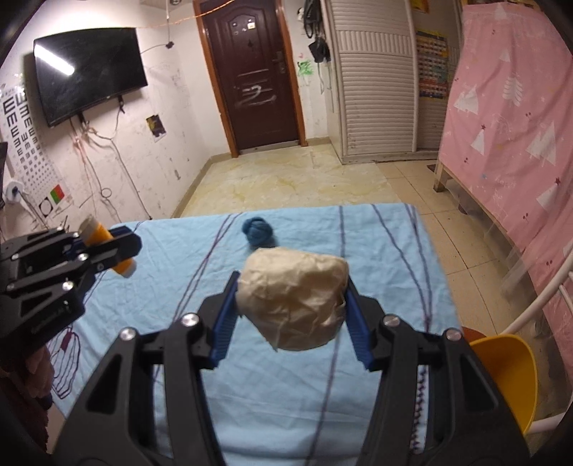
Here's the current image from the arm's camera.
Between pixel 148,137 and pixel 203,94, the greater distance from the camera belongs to pixel 203,94.
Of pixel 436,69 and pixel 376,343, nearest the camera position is pixel 376,343.
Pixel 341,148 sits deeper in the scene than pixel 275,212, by 1.53 m.
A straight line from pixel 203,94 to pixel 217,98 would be 0.18 m long.
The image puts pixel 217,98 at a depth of 2.01 m.
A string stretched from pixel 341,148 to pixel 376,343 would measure 1.96 m.
